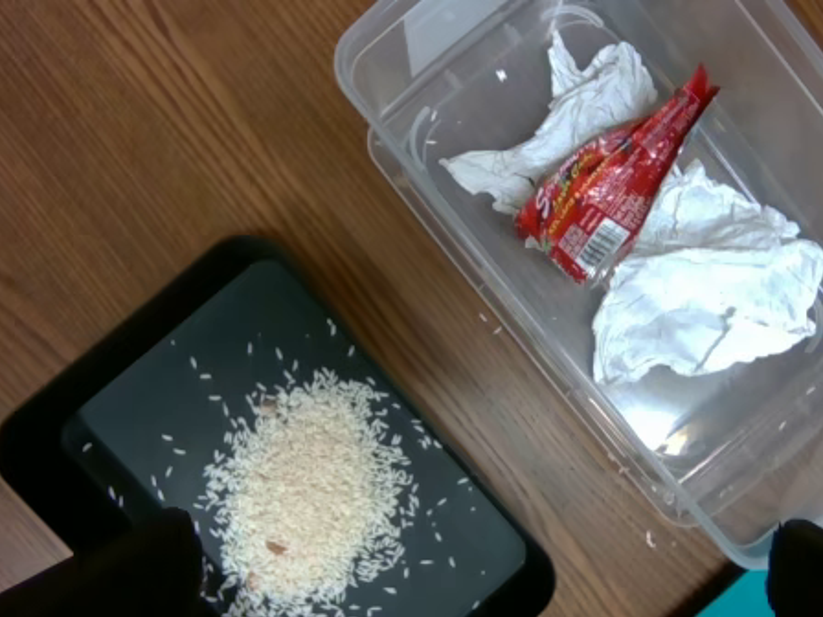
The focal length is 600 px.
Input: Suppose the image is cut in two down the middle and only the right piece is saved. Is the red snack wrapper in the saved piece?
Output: Yes.
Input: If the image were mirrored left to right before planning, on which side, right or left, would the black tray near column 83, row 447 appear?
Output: Right.
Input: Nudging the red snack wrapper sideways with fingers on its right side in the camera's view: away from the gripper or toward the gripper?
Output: Toward the gripper.
